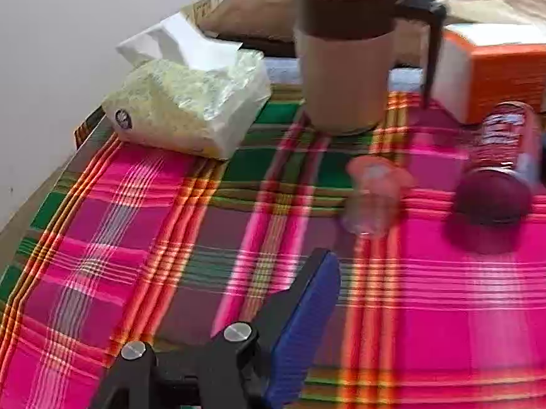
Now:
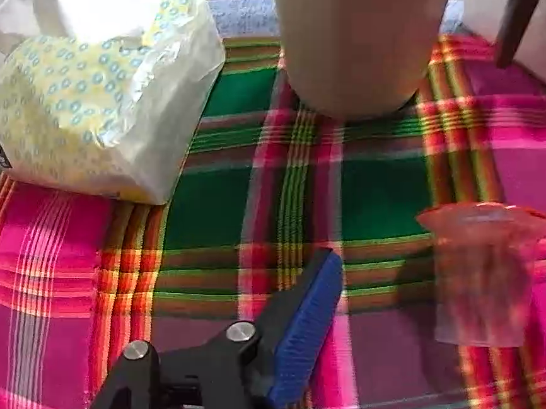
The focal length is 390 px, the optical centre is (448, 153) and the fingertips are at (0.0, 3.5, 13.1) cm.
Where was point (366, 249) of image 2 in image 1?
[326, 191]
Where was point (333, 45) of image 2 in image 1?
[325, 93]
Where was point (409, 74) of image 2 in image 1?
[365, 110]
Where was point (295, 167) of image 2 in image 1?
[299, 152]
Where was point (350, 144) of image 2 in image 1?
[331, 145]
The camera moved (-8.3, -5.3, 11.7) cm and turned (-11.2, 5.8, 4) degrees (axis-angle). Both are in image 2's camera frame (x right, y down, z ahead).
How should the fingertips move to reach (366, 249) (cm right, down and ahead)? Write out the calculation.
In image 1: (326, 191)
Lens distortion: small
With the camera's turn undone = (326, 191) rotated by (11.2, -5.8, -4) degrees = (282, 125)
Parallax in y = 125 - 249 = -124 px
Pixels from centre = 125 - 153 = -28 px
Depth = (focal length * move down - pixels from centre * move ahead) / parallax = (390 * (-5.3) - (-28) * 11.7) / (-124) = (-2067 - (-327.6)) / (-124) = -1739.4 / (-124) = 14.0 cm
Right of the camera: about -3.1 cm
Down from the camera: about 3.6 cm
Offset = (right, down, depth) - fingertips = (-3.1, 3.6, 14.0) - (0.0, 3.5, 13.1) = (-3.1, 0.1, 0.9) cm
Between the fingers? maybe
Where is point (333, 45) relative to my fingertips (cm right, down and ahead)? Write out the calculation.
In image 1: (325, 93)
Lens distortion: too large to triangulate
Depth: about 14.2 cm
Right of the camera: about -4.5 cm
Down from the camera: about -4.2 cm
Offset = (right, down, depth) - fingertips = (-4.5, -4.2, 14.2) - (0.0, 3.5, 13.1) = (-4.5, -7.7, 1.1) cm
Between the fingers? no
